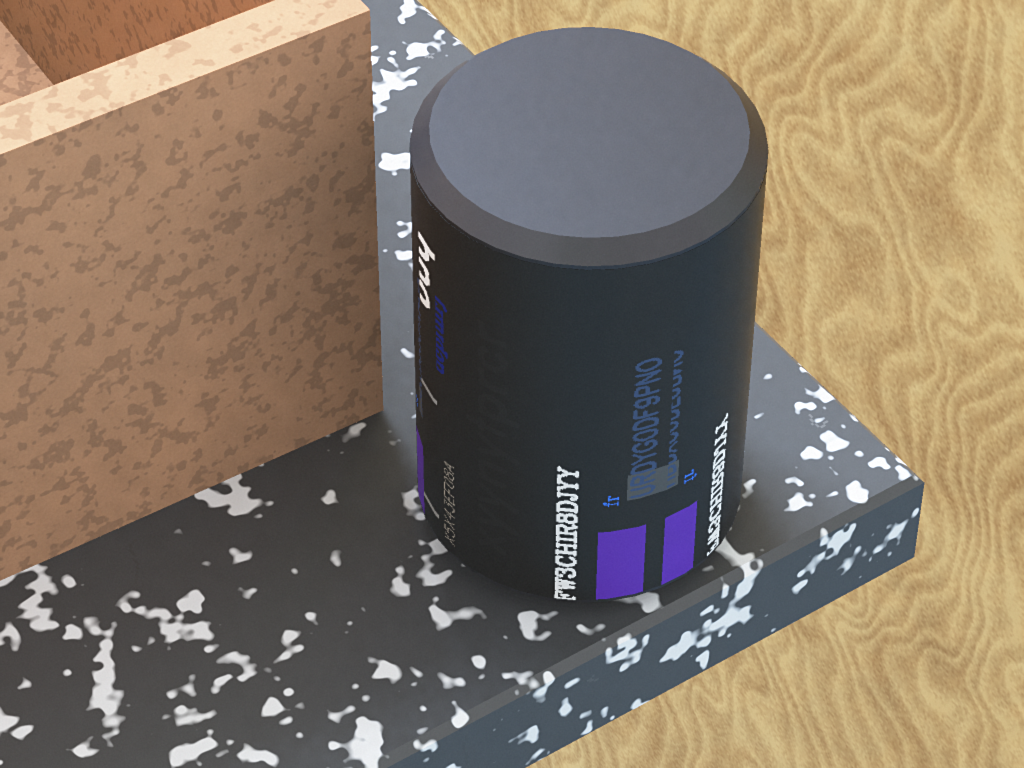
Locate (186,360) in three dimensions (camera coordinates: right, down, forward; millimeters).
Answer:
(-72, -5, 719)

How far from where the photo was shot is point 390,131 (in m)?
0.838

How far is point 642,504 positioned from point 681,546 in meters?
0.022

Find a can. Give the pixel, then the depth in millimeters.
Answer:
[584,309], 656 millimeters

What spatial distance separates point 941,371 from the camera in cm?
122.8

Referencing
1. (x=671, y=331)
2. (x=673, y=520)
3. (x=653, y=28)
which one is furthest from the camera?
(x=653, y=28)

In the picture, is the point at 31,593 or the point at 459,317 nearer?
the point at 459,317

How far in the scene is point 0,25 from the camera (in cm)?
86.2

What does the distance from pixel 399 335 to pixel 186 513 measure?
7.5cm

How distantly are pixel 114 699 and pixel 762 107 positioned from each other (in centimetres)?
60.9

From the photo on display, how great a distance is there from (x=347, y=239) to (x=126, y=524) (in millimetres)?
84

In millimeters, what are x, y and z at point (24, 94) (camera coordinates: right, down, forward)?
(-126, -75, 843)

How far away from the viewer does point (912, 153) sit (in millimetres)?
1183

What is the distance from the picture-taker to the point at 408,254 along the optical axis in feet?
2.642

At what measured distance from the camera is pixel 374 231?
28.60 inches

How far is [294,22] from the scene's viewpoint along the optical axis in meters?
0.679

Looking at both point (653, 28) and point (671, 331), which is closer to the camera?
point (671, 331)

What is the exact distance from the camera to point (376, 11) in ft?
2.861
